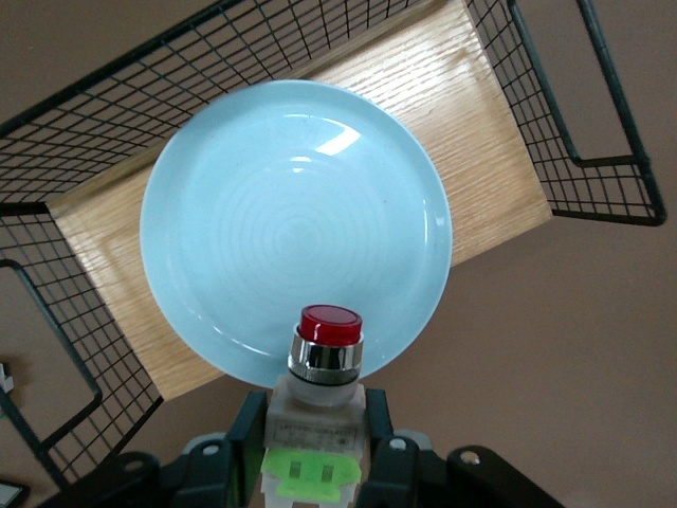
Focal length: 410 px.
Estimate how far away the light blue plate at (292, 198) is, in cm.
24.5
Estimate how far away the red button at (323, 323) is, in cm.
14.3
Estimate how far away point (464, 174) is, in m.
0.254
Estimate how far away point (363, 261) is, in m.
0.262
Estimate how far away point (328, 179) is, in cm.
25.4
